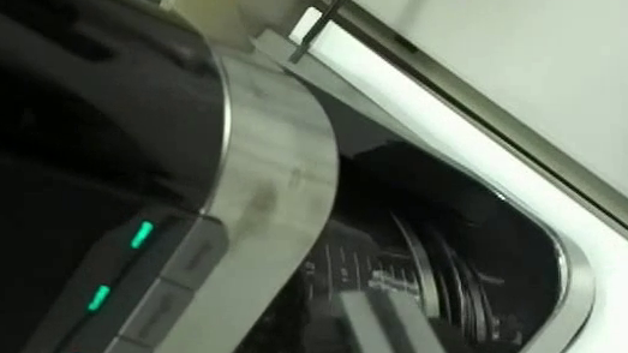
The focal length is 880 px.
Of the spot at pixel column 304, row 318 and the spot at pixel column 147, row 185, nearest the camera position is the spot at pixel column 147, row 185.
Of the spot at pixel column 599, row 327 and the spot at pixel column 97, row 132, nearest the camera position is the spot at pixel column 97, row 132.
Of the spot at pixel column 220, row 5 and the spot at pixel column 611, row 276, nearest the camera position is the spot at pixel column 611, row 276.
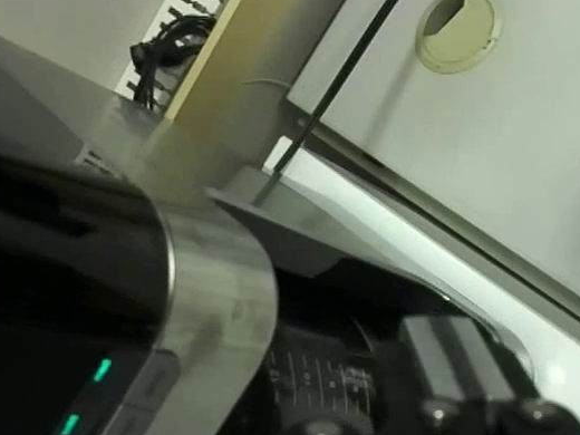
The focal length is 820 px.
Of the spot at pixel column 321, row 241 and the spot at pixel column 400, row 118, nearest the camera position is the spot at pixel column 321, row 241.
Of the spot at pixel column 247, row 353 and the spot at pixel column 324, row 175, nearest the camera position is the spot at pixel column 247, row 353.
Of the spot at pixel column 90, row 360 and the spot at pixel column 219, row 32, nearest the camera position is the spot at pixel column 90, row 360.
